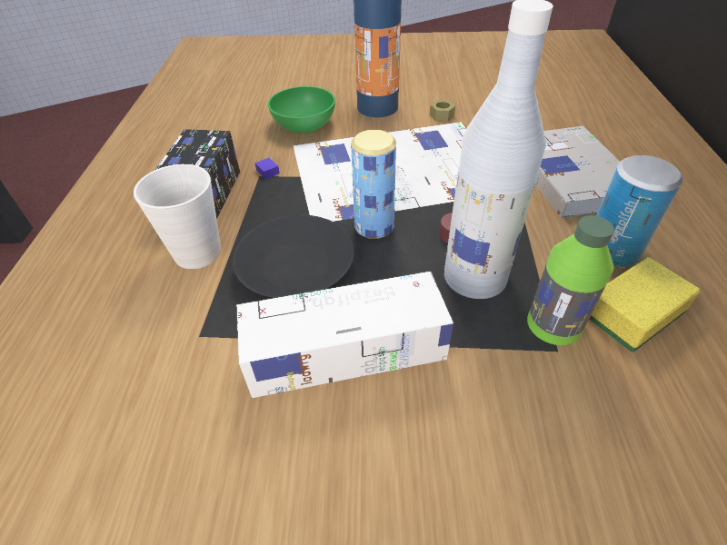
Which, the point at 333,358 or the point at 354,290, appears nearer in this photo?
the point at 333,358

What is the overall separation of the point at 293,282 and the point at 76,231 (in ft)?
1.081

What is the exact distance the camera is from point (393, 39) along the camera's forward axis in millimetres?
774

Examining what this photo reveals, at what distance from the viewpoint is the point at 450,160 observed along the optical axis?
75.9cm

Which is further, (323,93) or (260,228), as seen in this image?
(323,93)

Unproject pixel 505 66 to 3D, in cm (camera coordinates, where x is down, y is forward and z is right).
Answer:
(-17.0, 39.4, 11.7)

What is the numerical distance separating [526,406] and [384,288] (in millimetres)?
179

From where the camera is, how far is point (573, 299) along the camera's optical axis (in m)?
0.457

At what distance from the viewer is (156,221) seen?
0.537 meters

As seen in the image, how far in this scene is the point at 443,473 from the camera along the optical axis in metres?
0.419

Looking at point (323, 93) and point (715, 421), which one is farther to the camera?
point (323, 93)

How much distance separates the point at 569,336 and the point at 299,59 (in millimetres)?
845

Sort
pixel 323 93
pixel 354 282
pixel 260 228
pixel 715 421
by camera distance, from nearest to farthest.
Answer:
pixel 715 421, pixel 354 282, pixel 260 228, pixel 323 93

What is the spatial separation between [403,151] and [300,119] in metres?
0.175

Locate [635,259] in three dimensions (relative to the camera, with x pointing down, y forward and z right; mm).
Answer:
(-16, 575, 328)

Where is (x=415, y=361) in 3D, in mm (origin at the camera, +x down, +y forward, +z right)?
(92, 490, 54)

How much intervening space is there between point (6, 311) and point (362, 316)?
0.429 m

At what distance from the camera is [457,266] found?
1.768ft

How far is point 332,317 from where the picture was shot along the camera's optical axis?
463mm

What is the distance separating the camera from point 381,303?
1.552 ft

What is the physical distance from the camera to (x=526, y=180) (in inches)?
17.45

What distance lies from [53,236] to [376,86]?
54.8cm

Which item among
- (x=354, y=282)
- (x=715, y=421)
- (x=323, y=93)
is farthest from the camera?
(x=323, y=93)
